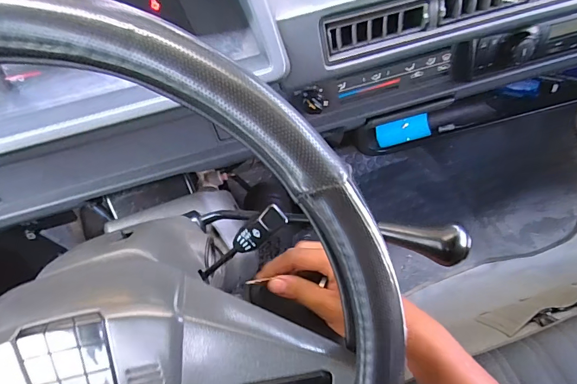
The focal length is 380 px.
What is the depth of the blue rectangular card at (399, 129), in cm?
70.8
